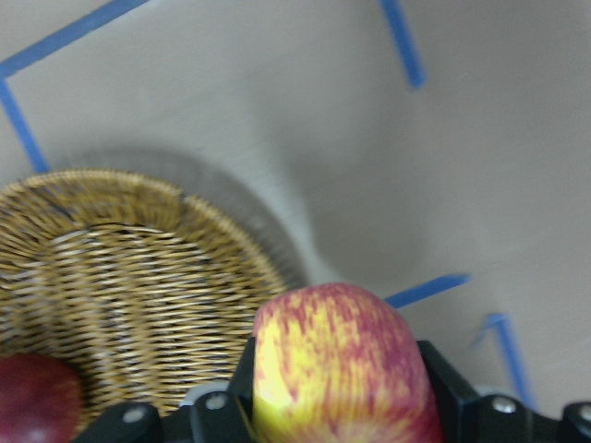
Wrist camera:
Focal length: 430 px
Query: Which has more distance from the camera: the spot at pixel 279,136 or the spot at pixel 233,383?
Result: The spot at pixel 279,136.
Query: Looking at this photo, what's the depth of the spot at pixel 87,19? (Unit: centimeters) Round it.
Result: 26 cm.
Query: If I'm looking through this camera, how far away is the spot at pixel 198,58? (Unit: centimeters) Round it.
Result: 27 cm.
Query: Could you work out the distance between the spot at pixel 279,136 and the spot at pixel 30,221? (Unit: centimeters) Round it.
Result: 17 cm.
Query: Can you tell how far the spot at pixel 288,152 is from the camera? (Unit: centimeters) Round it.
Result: 27 cm.
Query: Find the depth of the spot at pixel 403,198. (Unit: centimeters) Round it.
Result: 27 cm.
